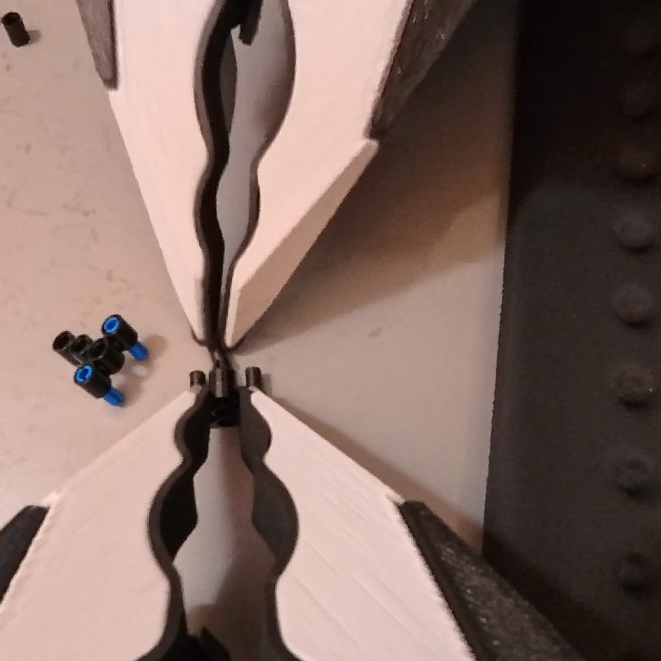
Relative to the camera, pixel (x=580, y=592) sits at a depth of 4.9 inches.
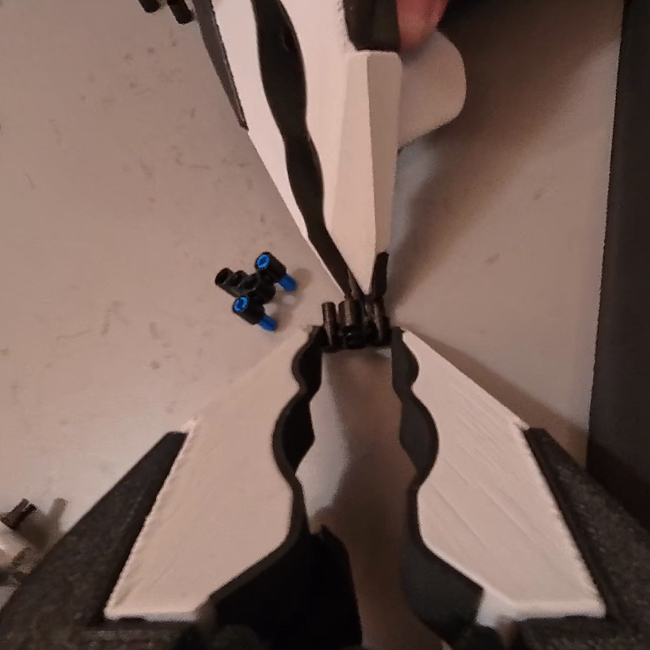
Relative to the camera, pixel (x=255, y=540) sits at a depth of 2.7 inches.
